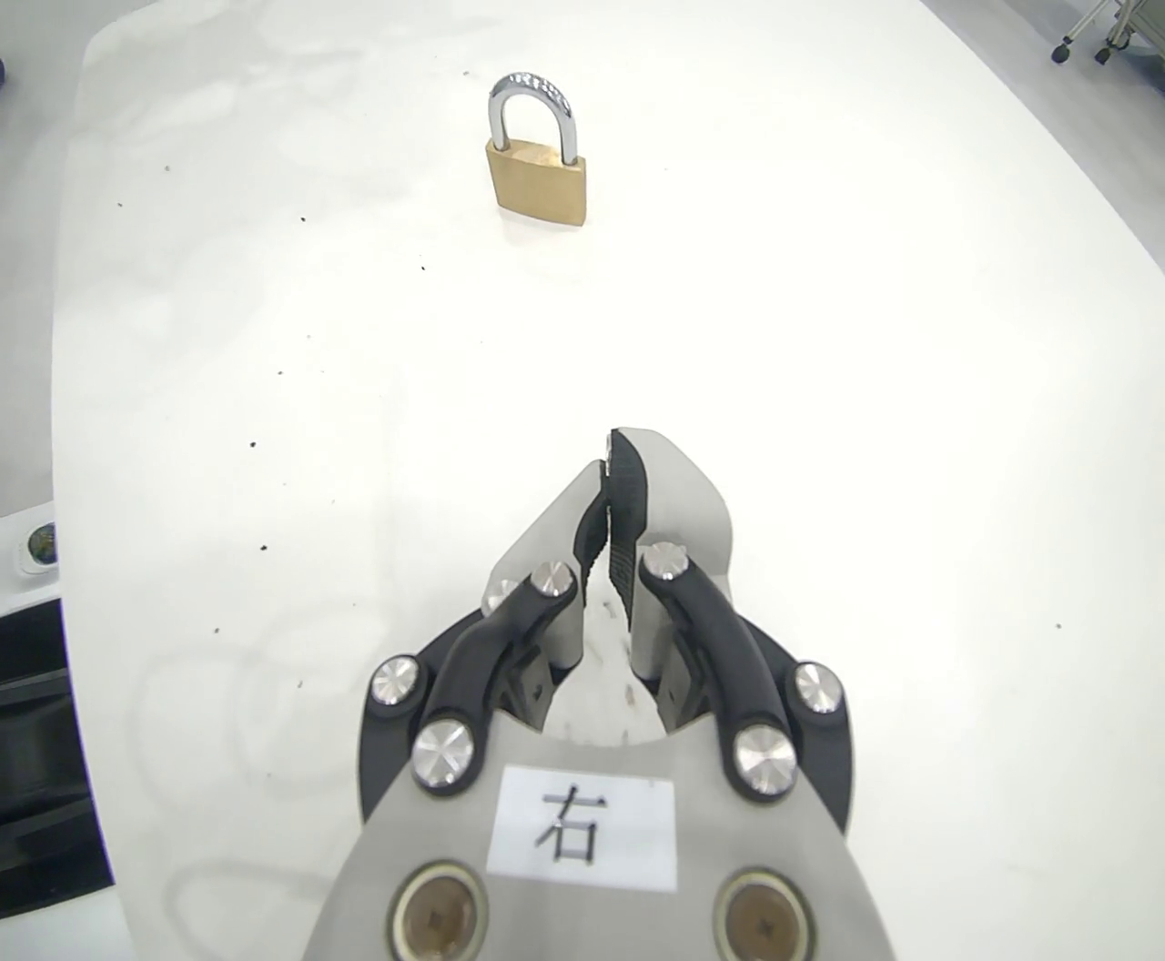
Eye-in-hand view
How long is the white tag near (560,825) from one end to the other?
I'd put the white tag near (560,825) at 0.8 inches.
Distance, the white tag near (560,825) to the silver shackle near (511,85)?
It's about 8.6 inches.
